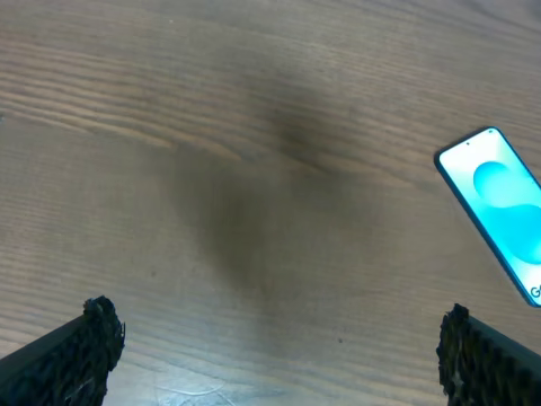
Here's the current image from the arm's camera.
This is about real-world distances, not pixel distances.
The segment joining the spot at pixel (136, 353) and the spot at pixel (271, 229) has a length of 14.2 centimeters.
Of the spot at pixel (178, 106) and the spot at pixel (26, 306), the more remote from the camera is the spot at pixel (178, 106).
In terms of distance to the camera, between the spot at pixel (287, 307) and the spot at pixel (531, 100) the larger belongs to the spot at pixel (531, 100).
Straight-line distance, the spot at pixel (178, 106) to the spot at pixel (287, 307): 20.7 centimeters.
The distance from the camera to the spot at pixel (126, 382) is 27.3 centimeters.
